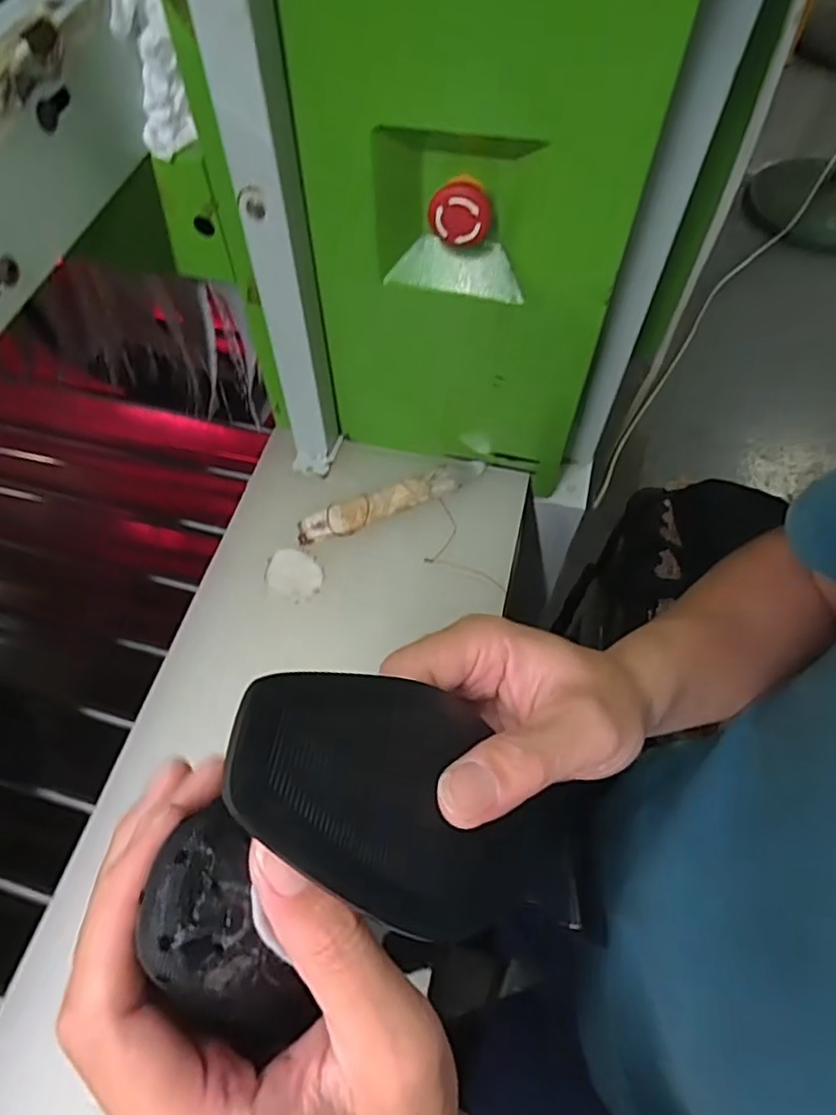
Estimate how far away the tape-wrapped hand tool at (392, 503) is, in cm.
55.2
